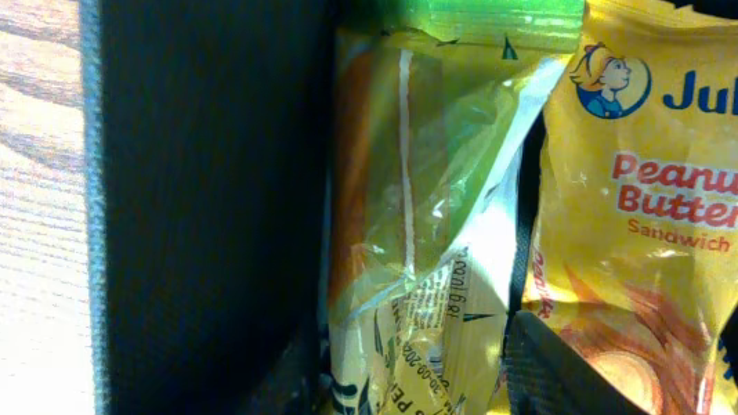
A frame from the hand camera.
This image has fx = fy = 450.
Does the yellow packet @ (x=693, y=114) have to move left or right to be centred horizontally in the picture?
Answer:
left
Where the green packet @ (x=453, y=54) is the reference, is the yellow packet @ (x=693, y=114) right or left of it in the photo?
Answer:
right
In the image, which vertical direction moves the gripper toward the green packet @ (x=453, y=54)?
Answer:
up
